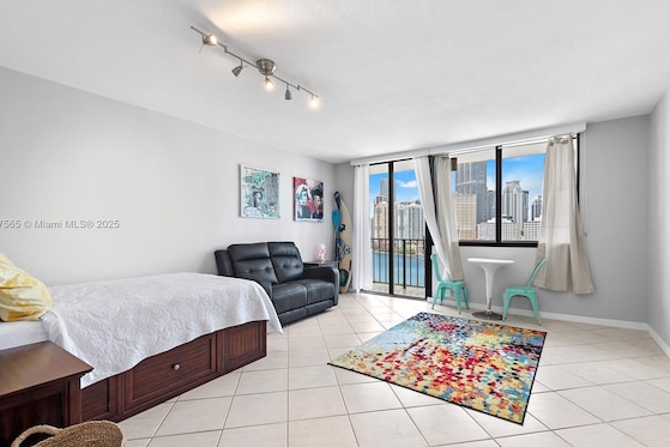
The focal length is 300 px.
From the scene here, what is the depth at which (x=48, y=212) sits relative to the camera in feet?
8.75

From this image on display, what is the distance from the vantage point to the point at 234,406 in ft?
6.84

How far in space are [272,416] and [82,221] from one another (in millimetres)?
2421

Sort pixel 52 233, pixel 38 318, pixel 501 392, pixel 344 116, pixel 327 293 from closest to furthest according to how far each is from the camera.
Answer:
pixel 38 318 < pixel 501 392 < pixel 52 233 < pixel 344 116 < pixel 327 293

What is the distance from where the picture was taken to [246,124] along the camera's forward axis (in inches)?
146

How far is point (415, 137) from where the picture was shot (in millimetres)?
4177

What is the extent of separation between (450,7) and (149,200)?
321cm

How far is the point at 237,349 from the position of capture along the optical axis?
2.68 metres

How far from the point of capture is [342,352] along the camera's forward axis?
292 cm

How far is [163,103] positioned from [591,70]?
12.7ft

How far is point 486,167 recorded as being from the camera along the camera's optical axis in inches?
175

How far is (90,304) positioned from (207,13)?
6.27 feet

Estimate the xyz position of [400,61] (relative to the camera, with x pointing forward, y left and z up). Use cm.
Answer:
(226, -50, 121)

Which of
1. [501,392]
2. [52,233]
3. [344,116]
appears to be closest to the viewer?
[501,392]

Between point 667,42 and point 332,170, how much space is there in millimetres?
4545

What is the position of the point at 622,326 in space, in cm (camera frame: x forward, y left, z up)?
(341, -340, -122)

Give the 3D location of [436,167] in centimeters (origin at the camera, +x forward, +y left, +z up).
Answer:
(467, -161, 88)

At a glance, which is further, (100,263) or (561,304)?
(561,304)

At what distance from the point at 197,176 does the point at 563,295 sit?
483 centimetres

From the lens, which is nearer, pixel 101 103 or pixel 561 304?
pixel 101 103

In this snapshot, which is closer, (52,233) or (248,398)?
(248,398)

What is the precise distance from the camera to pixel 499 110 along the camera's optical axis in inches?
125

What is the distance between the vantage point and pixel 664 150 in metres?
2.75
